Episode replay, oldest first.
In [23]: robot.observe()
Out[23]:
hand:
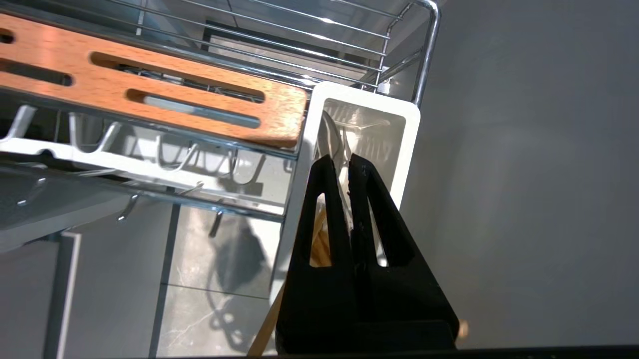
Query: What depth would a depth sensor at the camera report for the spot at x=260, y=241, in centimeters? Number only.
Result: 82.5
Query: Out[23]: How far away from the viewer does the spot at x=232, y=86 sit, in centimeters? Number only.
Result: 21.5
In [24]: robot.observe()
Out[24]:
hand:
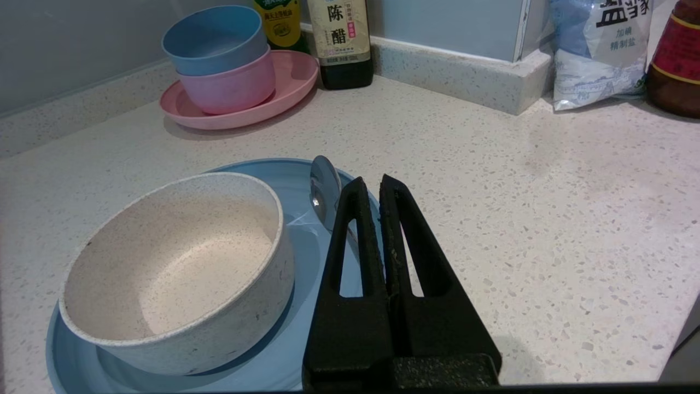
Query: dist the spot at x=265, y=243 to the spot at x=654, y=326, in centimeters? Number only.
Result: 21.9
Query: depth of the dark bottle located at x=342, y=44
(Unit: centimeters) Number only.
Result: 40.3
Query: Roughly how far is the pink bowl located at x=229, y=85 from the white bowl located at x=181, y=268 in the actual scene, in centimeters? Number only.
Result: 22.8
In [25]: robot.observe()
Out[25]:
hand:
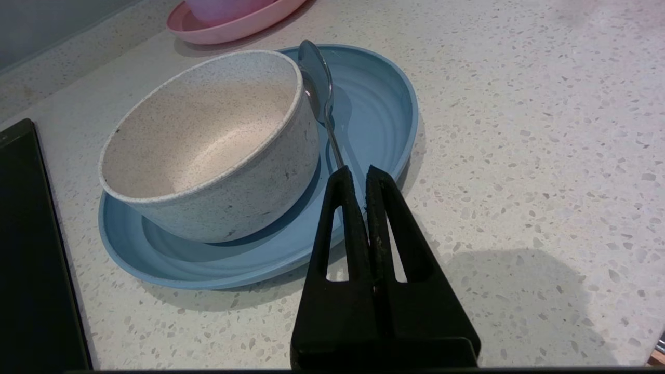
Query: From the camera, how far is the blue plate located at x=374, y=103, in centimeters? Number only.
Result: 21.9
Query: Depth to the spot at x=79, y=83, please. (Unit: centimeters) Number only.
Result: 43.6
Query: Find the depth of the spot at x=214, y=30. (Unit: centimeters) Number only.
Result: 35.0
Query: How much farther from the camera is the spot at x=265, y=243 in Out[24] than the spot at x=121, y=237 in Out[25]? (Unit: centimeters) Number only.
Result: 4.9
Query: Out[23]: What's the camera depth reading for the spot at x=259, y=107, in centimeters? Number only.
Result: 21.6
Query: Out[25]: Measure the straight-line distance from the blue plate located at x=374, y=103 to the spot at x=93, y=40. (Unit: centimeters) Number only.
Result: 43.4
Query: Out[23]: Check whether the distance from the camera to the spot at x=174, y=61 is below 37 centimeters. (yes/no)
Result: Yes
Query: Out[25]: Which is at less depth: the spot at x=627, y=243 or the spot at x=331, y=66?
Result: spot at x=627, y=243
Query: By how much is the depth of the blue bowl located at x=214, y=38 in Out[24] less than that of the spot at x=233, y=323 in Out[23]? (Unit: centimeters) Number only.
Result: 40.8
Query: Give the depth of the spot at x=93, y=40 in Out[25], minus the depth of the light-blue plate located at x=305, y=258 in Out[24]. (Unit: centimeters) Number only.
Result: 20.9
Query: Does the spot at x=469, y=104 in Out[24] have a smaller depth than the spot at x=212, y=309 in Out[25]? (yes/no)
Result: No
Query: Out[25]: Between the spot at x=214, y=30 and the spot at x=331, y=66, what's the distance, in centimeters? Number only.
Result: 17.4
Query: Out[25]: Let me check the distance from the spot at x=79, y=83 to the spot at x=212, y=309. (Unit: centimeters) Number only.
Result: 43.1
